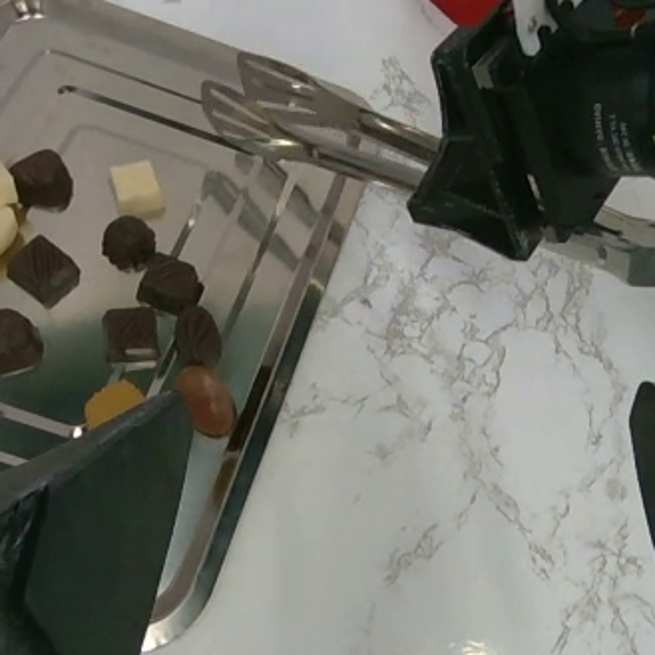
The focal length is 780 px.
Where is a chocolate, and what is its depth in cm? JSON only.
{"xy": [38, 269], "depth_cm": 40.0}
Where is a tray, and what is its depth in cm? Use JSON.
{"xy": [78, 76], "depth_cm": 47.6}
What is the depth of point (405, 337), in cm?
45.0
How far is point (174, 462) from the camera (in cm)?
14.0
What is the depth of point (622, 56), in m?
0.278
